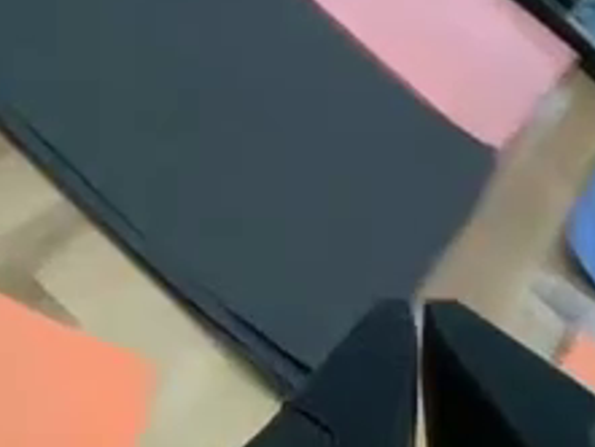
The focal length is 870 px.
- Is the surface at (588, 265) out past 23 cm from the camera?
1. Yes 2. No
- 1. Yes
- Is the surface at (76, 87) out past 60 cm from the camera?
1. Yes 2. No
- 2. No
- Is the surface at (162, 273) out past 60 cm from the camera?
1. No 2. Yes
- 1. No
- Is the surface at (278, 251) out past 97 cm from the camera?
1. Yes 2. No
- 2. No
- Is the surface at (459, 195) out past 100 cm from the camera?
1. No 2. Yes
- 1. No
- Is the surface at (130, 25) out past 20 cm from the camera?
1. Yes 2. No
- 1. Yes
